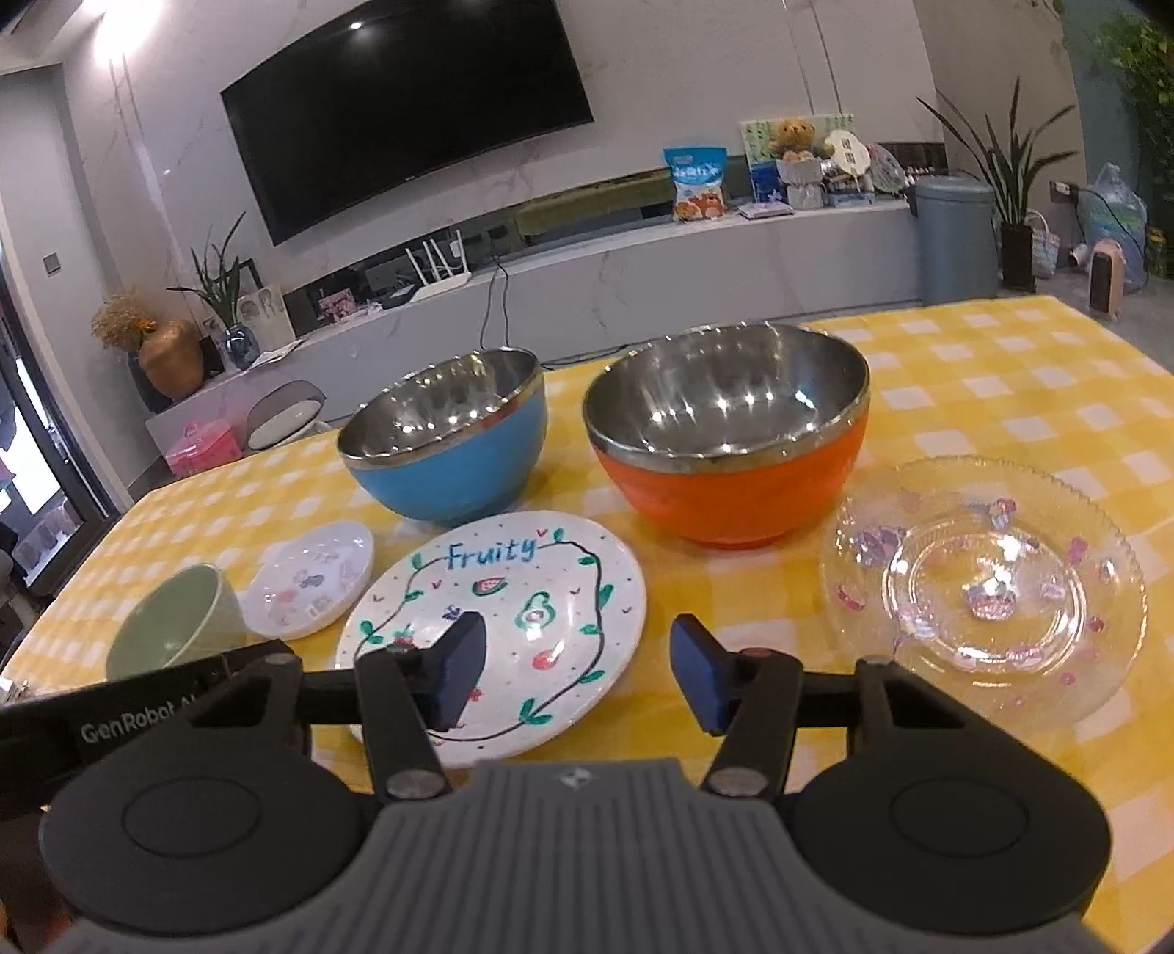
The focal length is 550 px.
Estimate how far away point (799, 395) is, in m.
0.241
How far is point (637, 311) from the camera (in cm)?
148.6
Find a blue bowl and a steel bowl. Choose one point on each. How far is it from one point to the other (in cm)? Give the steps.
Blue bowl: at (446, 448), depth ≈ 25.4 cm
Steel bowl: at (731, 432), depth ≈ 25.6 cm
Offset across the image ≈ 13.6 cm
Depth offset = 25.6 - 25.4 = 0.2 cm
Distance = sqrt(offset across the image^2 + depth offset^2) = sqrt(13.6^2 + 0.2^2) = 13.6 cm
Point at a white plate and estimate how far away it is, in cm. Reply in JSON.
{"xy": [320, 571], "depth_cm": 30.8}
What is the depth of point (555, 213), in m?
1.564
